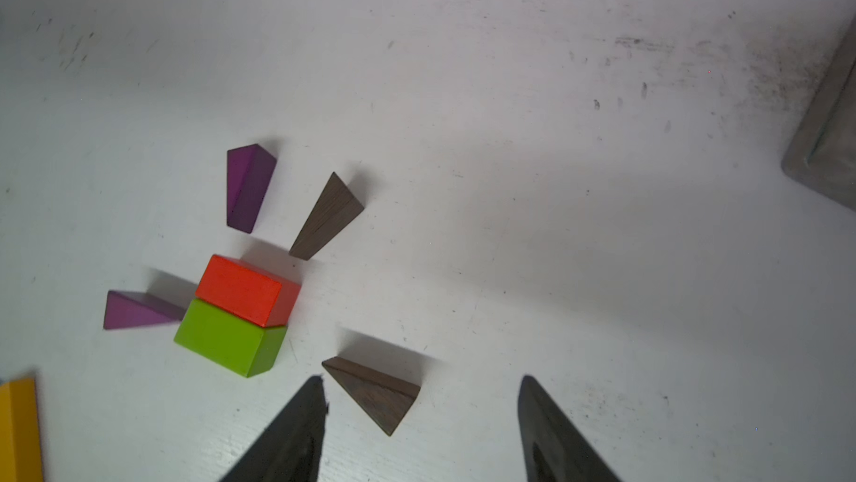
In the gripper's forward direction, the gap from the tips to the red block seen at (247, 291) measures 11 centimeters.
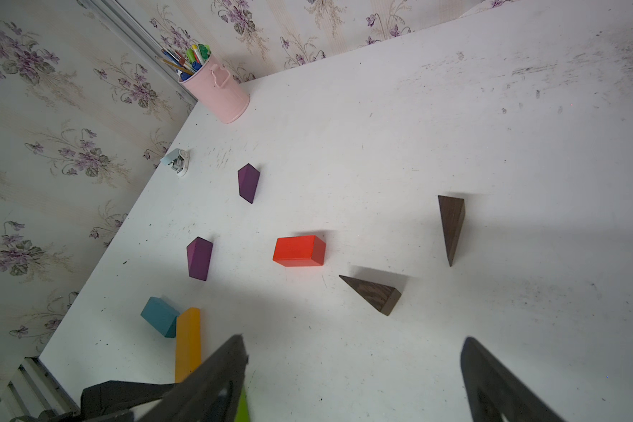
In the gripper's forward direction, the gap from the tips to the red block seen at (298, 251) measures 19 centimeters.
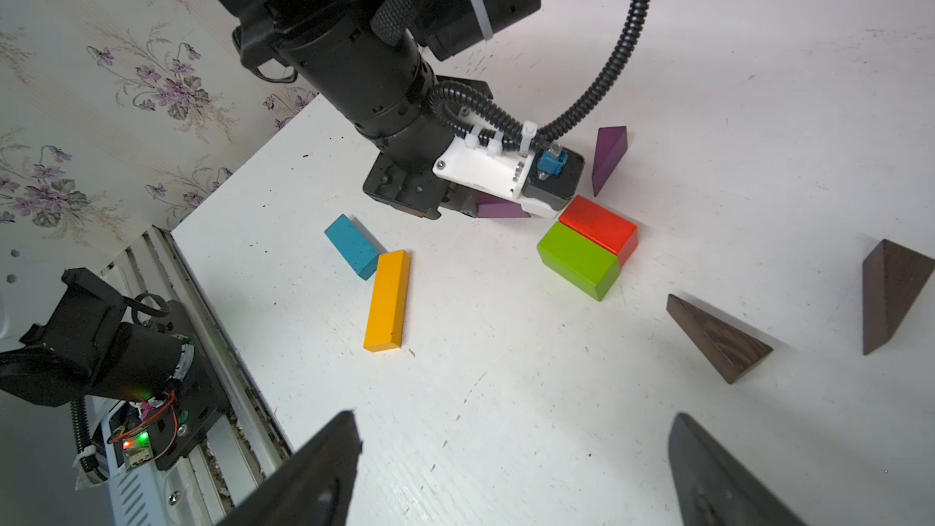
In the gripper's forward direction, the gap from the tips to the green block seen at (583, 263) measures 18 centimeters.
